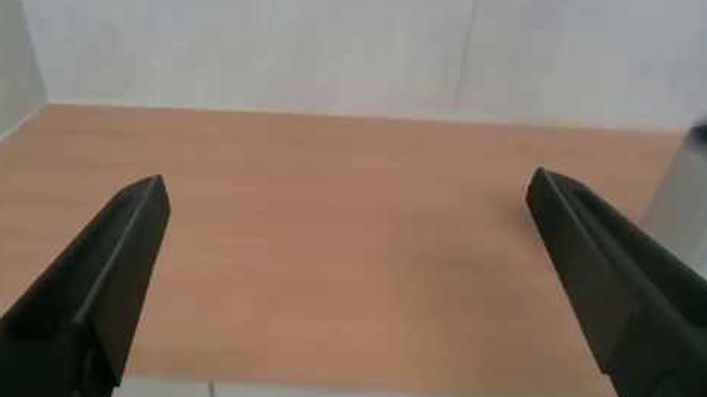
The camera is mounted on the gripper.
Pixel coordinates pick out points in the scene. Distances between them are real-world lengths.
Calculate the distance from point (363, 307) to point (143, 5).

0.664 m.

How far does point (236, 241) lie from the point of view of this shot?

0.576 m.

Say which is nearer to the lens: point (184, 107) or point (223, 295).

Point (223, 295).

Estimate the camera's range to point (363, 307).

0.508 m.

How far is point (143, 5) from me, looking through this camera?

0.824 m.

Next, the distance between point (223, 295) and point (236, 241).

0.091 m.

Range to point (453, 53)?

0.896 m.

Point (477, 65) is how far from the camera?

0.911 m.

